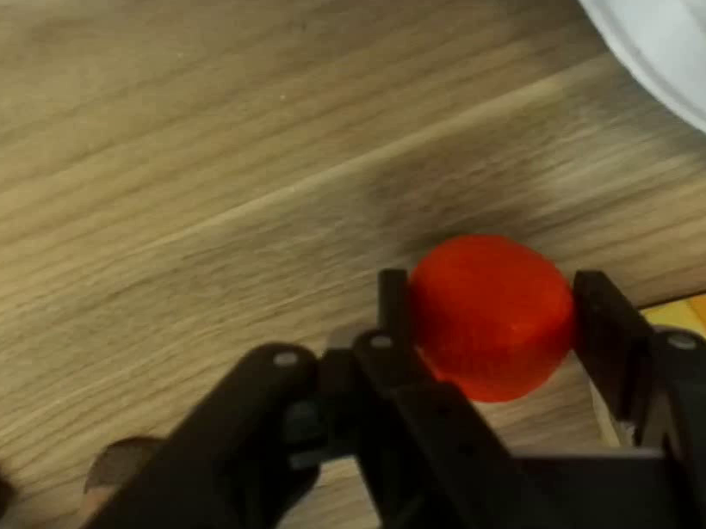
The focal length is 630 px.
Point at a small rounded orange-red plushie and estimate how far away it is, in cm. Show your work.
Location: (492, 306)
Opposite edges: (492, 236), (492, 401)
Span in pixels = 401 − 236 = 165 px
Real span ≈ 4.1 cm
Depth = focal length × real span ÷ span in pixels = 630 × 4.1 ÷ 165 = 15.7 cm
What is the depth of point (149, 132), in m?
0.167
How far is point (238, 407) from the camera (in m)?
0.103
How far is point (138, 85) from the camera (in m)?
0.160
